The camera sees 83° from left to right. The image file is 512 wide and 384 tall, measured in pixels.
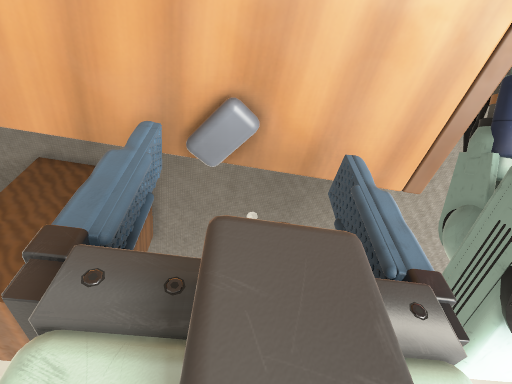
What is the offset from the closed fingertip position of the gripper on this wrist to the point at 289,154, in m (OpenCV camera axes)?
(0.024, -0.008, 0.031)

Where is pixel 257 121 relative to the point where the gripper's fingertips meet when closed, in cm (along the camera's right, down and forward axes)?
(0.3, -2.3, 0.8)

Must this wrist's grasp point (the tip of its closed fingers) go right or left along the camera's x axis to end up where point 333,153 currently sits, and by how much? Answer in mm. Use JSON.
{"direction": "right", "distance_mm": 52}

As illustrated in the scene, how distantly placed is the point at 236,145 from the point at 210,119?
21 millimetres

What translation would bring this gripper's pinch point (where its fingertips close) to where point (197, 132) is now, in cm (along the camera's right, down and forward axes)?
(-3.2, -1.8, 1.1)

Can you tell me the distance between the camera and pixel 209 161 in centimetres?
17.8

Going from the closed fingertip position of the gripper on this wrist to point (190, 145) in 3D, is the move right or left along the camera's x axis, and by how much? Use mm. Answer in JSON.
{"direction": "left", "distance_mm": 37}

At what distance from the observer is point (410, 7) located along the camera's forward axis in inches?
5.41

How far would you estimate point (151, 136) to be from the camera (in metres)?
0.13

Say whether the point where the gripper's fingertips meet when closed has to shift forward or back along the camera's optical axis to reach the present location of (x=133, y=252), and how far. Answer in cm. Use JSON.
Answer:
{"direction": "back", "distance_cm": 8.6}

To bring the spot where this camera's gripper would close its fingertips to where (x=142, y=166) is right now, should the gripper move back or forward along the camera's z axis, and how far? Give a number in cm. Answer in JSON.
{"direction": "back", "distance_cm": 4.2}

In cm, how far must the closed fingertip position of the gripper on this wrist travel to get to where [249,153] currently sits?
3.2

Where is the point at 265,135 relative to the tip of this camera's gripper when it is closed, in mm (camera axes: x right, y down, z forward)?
(8, -18, 23)

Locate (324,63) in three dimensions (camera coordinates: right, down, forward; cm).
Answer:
(3.6, -6.8, 15.3)

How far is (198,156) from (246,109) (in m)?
0.04

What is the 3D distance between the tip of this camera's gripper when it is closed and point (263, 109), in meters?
0.03

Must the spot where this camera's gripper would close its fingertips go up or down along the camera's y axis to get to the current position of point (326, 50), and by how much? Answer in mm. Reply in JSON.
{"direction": "up", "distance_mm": 56}

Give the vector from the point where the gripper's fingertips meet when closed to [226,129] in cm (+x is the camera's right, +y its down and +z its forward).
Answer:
(-1.5, -1.9, 0.7)

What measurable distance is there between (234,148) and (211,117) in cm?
2.2

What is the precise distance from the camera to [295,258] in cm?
5.1
